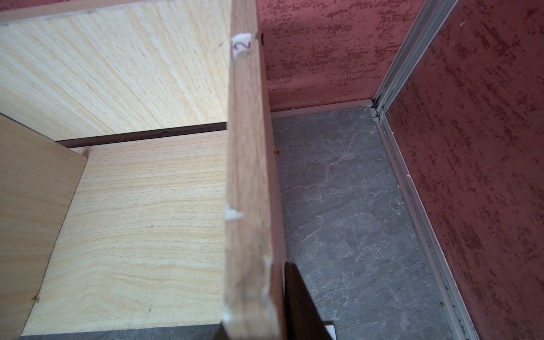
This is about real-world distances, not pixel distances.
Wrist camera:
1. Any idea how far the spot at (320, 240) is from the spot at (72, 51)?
About 40.2 centimeters
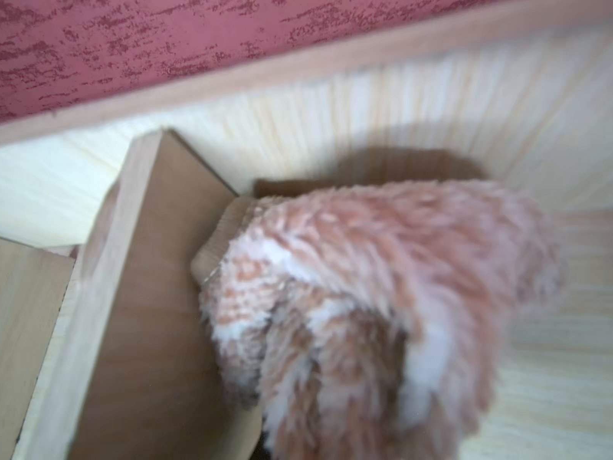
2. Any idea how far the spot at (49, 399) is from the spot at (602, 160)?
About 16.0 centimeters
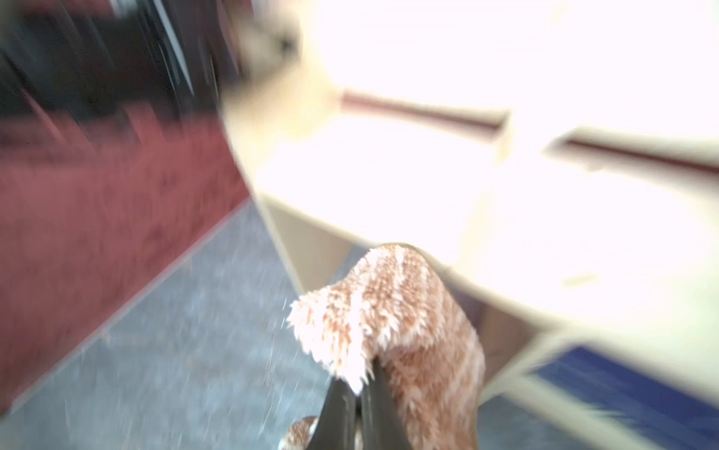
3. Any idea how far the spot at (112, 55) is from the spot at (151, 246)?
About 48.8 centimeters
